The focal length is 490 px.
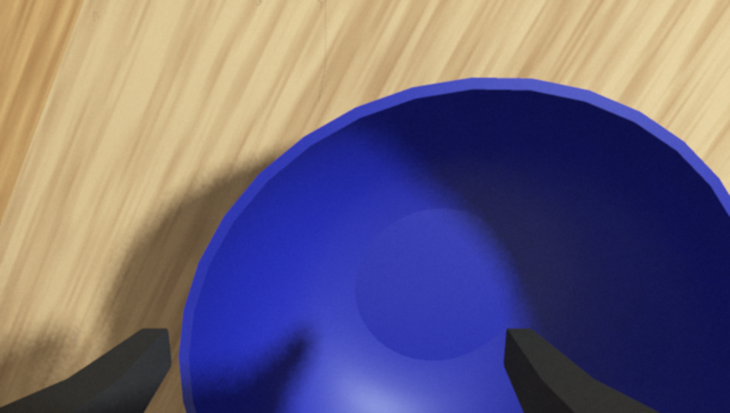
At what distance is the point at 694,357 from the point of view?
0.173 metres

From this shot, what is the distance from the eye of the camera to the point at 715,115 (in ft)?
0.660

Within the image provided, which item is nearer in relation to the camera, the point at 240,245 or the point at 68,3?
the point at 240,245

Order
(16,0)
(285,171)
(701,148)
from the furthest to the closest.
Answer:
(701,148)
(16,0)
(285,171)

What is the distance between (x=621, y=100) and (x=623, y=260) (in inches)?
2.56

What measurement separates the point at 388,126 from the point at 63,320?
6.71 inches

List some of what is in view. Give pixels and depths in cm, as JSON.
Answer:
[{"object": "bowl", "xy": [465, 259], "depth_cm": 21.0}]

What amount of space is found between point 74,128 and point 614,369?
238 millimetres

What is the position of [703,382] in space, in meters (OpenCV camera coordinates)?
(0.118, 0.062, 0.170)

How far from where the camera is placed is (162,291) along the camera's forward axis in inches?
8.41

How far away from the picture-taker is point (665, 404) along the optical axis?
181 millimetres

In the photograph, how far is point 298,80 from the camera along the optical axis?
192 mm

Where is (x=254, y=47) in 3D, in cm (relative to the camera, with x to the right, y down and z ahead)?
(-4.3, -6.1, 18.8)

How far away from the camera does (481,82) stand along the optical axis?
0.127 meters

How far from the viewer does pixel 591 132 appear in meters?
0.154

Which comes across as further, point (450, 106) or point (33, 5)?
point (33, 5)

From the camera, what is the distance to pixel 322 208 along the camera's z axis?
188 millimetres
